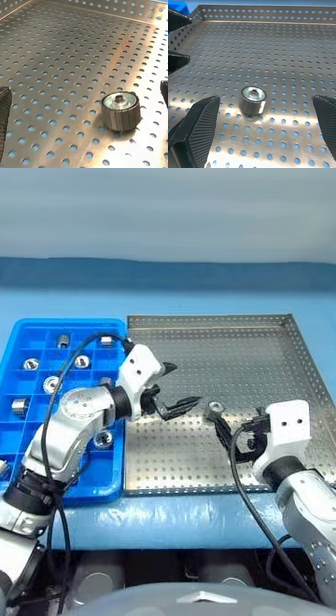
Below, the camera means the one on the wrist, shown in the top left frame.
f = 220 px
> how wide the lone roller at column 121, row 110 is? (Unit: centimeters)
3.6 centimeters.
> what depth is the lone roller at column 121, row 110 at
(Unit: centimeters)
19.9 centimeters.
